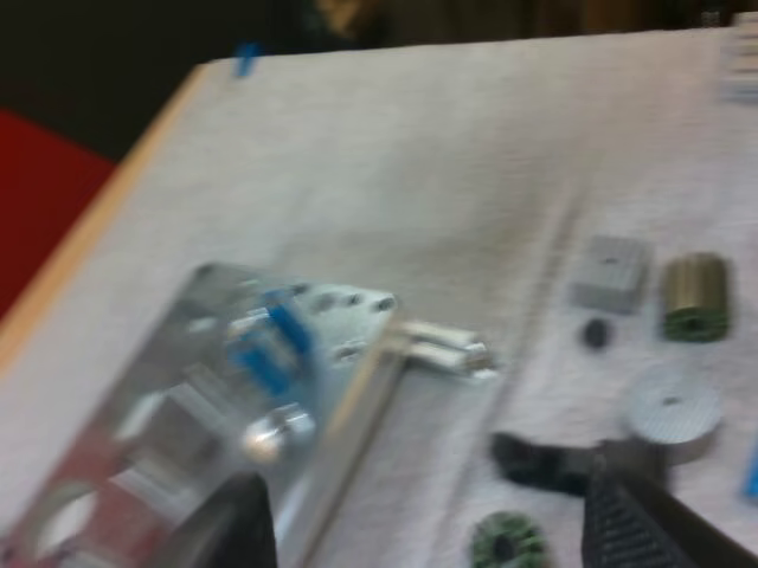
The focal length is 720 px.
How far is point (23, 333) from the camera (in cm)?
64.6
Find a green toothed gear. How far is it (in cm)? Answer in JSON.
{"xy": [506, 541], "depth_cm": 35.9}
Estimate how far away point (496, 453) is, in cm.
39.8
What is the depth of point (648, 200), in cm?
50.1
